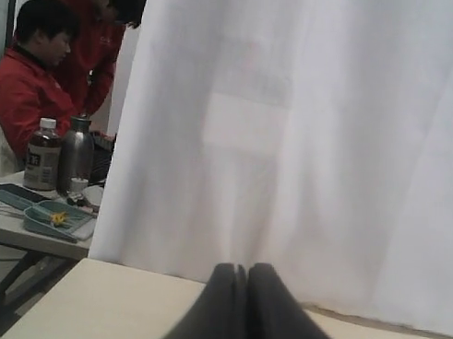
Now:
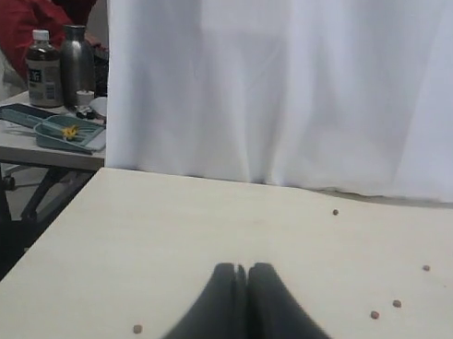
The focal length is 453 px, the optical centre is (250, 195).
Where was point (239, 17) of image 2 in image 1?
[237, 136]
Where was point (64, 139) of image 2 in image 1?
[51, 225]
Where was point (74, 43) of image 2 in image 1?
[78, 134]
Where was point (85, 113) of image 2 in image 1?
[76, 200]
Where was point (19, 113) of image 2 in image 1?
[12, 195]
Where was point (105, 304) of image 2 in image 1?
out of view
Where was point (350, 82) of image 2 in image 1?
[334, 203]
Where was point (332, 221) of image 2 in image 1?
hidden
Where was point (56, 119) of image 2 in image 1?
[47, 204]
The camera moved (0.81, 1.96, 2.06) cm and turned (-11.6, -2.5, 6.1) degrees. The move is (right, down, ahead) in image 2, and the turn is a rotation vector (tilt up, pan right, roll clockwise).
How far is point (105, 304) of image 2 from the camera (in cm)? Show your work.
Same point in image 1: out of view, so can't triangulate
Depth by eye ~ 42.3 cm
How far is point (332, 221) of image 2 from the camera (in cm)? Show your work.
Same point in image 1: hidden, so can't triangulate
Depth by eye ~ 61.8 cm
